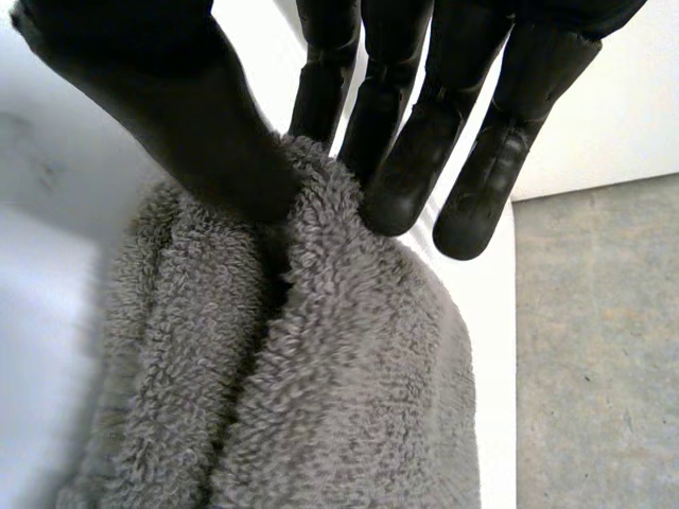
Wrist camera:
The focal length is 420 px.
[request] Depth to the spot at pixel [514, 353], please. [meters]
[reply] 0.670 meters, roughly.
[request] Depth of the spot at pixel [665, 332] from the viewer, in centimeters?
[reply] It's 59.0 centimeters away.
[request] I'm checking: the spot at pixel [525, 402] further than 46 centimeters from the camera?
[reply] Yes.
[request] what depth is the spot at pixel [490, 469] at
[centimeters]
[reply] 50.1 centimeters or so.
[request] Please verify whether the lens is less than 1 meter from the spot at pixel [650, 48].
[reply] Yes.
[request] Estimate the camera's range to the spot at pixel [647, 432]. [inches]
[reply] Roughly 21.2 inches from the viewpoint.
